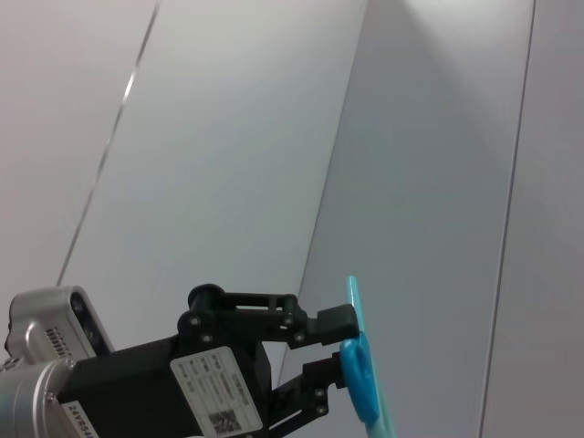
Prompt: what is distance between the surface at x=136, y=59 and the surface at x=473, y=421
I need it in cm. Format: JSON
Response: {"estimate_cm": 65.8}

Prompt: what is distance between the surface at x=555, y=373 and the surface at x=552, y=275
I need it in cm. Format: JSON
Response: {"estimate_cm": 9.7}

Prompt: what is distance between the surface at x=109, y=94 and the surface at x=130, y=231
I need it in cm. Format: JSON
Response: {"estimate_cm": 19.7}

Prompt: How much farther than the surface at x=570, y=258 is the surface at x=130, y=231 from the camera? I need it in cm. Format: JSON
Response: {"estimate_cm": 23.2}

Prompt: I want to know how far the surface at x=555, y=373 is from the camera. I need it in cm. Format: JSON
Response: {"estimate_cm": 52.5}

